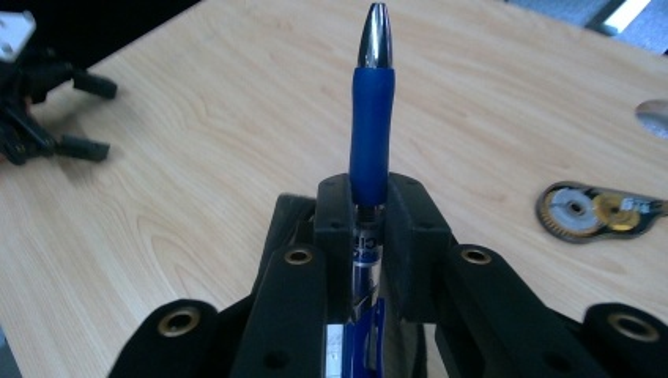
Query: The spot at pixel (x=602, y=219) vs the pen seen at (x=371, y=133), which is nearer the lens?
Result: The pen seen at (x=371, y=133).
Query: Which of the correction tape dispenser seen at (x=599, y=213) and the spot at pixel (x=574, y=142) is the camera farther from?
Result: The spot at pixel (x=574, y=142).
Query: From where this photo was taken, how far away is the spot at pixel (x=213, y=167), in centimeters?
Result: ~33.4 cm.
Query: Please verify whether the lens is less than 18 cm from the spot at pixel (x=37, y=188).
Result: No.
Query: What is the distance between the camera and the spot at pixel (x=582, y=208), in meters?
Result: ~0.258 m.
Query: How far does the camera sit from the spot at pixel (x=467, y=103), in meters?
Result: ~0.343 m.
